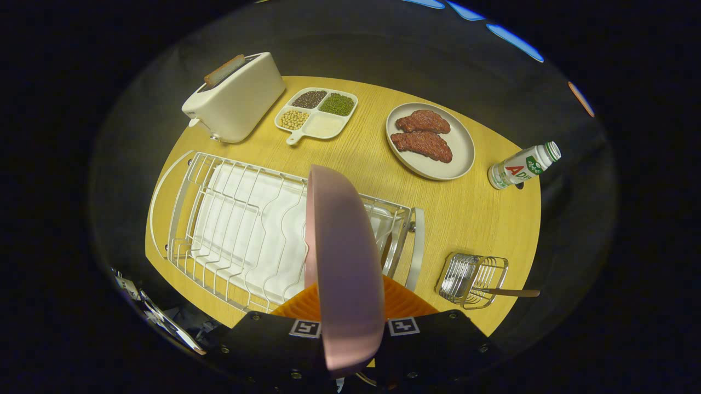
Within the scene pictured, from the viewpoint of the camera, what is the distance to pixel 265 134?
13.04 inches

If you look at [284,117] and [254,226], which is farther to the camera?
[284,117]

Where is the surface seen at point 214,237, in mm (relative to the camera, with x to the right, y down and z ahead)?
(-284, 78, 273)

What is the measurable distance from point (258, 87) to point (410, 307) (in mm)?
458

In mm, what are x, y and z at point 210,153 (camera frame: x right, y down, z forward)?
(-367, -147, 324)

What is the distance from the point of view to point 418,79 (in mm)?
324

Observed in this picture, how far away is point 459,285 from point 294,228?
287mm

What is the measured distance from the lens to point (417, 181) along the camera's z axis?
0.315 metres

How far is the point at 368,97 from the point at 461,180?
309 millimetres

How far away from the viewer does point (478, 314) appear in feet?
0.843

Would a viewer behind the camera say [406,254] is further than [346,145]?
No

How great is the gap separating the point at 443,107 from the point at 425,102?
5.4 centimetres

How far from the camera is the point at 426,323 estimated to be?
6.1 centimetres

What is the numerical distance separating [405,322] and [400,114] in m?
0.401

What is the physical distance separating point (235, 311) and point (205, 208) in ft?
0.847

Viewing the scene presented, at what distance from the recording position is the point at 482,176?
1.064 feet

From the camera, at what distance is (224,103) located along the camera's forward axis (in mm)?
203

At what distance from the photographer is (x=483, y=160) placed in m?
0.333

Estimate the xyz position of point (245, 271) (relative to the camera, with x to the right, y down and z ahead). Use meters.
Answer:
(-0.204, 0.142, 0.265)

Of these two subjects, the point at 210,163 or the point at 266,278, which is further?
the point at 210,163

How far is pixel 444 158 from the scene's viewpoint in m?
0.315
